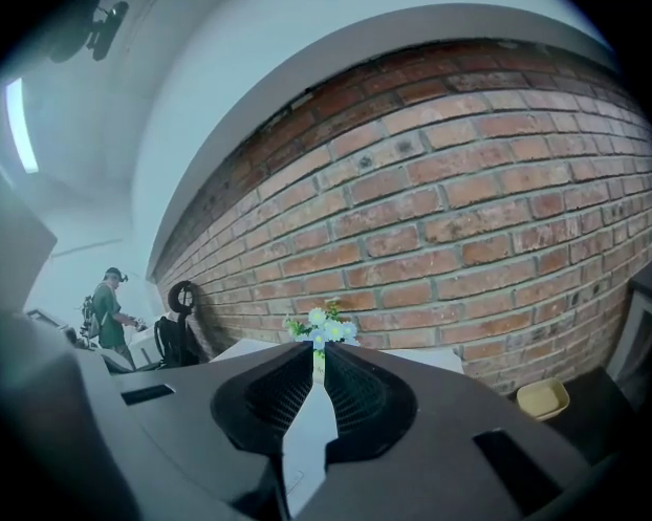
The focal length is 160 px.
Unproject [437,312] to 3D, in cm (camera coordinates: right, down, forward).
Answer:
(24.2, 11.2, 29.4)

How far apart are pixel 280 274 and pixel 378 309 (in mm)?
289

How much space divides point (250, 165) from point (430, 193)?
1.627ft

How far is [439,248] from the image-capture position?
0.895 feet

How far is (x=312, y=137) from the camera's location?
1.079 ft

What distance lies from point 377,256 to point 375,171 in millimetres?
177

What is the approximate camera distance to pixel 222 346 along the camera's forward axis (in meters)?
0.798

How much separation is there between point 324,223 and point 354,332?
25.2 centimetres

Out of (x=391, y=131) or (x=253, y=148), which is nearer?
(x=391, y=131)

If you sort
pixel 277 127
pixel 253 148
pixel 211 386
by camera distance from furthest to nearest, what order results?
pixel 253 148 → pixel 277 127 → pixel 211 386

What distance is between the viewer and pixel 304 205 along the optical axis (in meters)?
0.378

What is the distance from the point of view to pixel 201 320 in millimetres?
866

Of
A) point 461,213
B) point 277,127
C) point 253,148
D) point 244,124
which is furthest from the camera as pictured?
point 253,148

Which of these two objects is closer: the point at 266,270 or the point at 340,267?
the point at 340,267

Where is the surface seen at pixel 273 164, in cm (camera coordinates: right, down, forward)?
(-14.6, -27.0, 39.0)

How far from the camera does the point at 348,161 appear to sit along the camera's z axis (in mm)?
311

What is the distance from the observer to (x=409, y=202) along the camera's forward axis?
0.922ft

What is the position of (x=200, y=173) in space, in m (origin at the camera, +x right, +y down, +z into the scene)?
(-0.430, -0.304, 0.420)

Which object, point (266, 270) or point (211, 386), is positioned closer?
point (211, 386)

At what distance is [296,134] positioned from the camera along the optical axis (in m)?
0.343

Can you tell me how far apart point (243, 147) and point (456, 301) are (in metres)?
0.723

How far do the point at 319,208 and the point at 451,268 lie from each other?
12.34 inches

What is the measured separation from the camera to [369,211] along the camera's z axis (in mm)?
317
